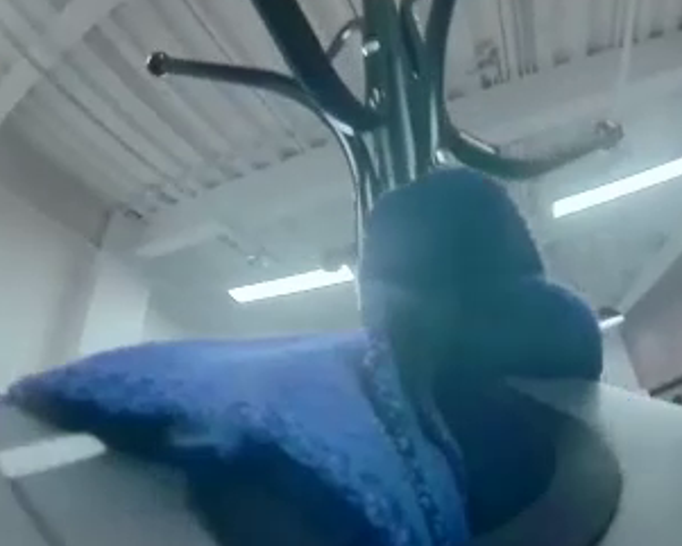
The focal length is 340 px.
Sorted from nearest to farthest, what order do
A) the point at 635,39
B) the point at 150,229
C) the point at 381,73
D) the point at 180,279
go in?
the point at 381,73 < the point at 635,39 < the point at 150,229 < the point at 180,279

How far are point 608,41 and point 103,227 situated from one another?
441.9 cm

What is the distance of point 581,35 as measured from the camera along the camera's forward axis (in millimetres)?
1405

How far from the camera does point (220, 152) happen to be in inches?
96.07

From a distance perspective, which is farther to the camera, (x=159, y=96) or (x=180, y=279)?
(x=180, y=279)

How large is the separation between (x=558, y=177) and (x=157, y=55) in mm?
3412

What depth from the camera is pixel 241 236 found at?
2.875 meters

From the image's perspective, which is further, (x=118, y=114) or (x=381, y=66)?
(x=118, y=114)

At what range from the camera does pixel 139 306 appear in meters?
3.245

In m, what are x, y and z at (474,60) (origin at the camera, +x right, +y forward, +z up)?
(0.774, 1.660, 1.256)

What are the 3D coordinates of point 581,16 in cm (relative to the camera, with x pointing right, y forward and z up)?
(137.9, 129.4, 144.8)

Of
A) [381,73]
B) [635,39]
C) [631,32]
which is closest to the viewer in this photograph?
[381,73]

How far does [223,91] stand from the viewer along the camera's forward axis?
1916mm

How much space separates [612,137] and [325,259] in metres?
3.759

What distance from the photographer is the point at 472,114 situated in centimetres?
184.4

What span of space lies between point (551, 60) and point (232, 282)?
402.7cm

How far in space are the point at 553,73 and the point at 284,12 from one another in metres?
2.341

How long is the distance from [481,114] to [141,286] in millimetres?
3370

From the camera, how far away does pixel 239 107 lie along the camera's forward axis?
6.682ft

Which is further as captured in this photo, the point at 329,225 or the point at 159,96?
the point at 329,225

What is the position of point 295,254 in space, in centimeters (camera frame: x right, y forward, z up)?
(-50.9, 393.6, 19.4)

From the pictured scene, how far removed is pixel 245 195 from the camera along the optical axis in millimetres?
2596

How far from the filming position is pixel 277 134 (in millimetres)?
2274
